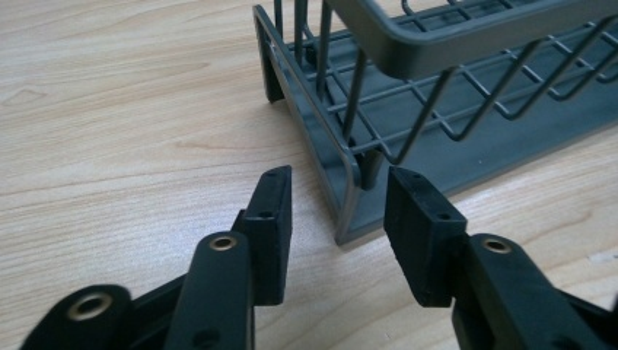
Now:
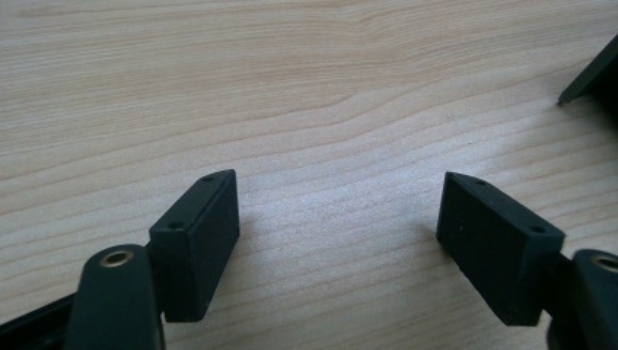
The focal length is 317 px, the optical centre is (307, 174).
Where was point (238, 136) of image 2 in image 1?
out of view
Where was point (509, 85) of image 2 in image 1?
hidden
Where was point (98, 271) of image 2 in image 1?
on the gripper
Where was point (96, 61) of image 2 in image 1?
out of view
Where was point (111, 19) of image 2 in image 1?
[21, 206]
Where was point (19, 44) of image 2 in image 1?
out of view
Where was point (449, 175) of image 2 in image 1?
on the gripper
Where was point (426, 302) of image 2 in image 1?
out of view
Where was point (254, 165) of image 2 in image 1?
out of view
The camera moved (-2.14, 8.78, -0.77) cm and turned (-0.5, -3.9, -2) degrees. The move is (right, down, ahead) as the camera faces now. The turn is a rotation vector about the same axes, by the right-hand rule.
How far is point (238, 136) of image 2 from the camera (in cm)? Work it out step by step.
Same point in image 1: out of view, so can't triangulate
Depth ≈ 12.4 cm
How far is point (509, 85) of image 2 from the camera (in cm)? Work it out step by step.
Same point in image 1: hidden, so can't triangulate
Depth ≈ 13.9 cm
